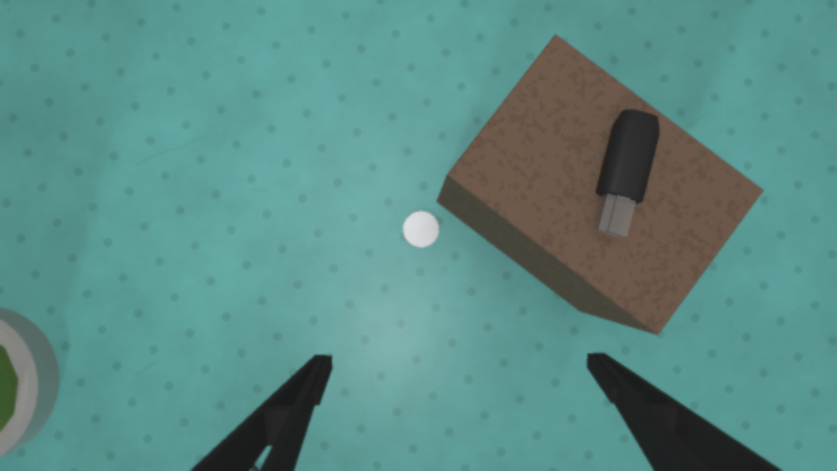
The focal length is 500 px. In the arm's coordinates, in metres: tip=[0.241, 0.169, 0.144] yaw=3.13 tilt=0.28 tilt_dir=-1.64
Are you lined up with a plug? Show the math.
Plug: at (625, 170)
Where the gripper would land: (433, 305)
Offset right in the image: about 0.071 m
Offset up in the image: about 0.062 m
Image right, in the arm's axes = (cos(yaw), sin(yaw)) = (cos(3.13), sin(3.13)) = (-1.000, 0.012)
Image up, in the arm's axes = (-sin(yaw), cos(yaw)) = (-0.012, -1.000)
Move = offset right * image right + offset up * image up = 0.071 * (-1.000, 0.012) + 0.062 * (-0.012, -1.000) = (-0.072, -0.061) m
Target = tip + move = (0.241, 0.169) + (-0.072, -0.061) = (0.169, 0.108) m
Length of the move = sqrt((-0.072)^2 + (-0.061)^2) = 0.094 m
Lined up (within 0.02 m)? 0.094 >= 0.02, so no
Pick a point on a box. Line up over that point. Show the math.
Box: at (559, 202)
Where the gripper would land: (433, 305)
Offset right in the image: about 0.048 m
Offset up in the image: about 0.051 m
Image right, in the arm's axes = (cos(yaw), sin(yaw)) = (cos(3.13), sin(3.13)) = (-1.000, 0.012)
Image up, in the arm's axes = (-sin(yaw), cos(yaw)) = (-0.012, -1.000)
Move = offset right * image right + offset up * image up = 0.048 * (-1.000, 0.012) + 0.051 * (-0.012, -1.000) = (-0.049, -0.050) m
Target = tip + move = (0.241, 0.169) + (-0.049, -0.050) = (0.192, 0.119) m
Length of the move = sqrt((-0.049)^2 + (-0.050)^2) = 0.070 m
Lined up before the move (within 0.02 m)? 0.070 >= 0.02, so no
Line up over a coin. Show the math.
Coin: at (421, 229)
Where the gripper would land: (433, 305)
Offset right in the image: about -0.008 m
Offset up in the image: about 0.046 m
Image right, in the arm's axes = (cos(yaw), sin(yaw)) = (cos(3.13), sin(3.13)) = (-1.000, 0.012)
Image up, in the arm's axes = (-sin(yaw), cos(yaw)) = (-0.012, -1.000)
Move = offset right * image right + offset up * image up = -0.008 * (-1.000, 0.012) + 0.046 * (-0.012, -1.000) = (0.007, -0.046) m
Target = tip + move = (0.241, 0.169) + (0.007, -0.046) = (0.248, 0.123) m
Length of the move = sqrt(0.007^2 + (-0.046)^2) = 0.047 m
Lined up before the move (within 0.02 m)? 0.047 >= 0.02, so no
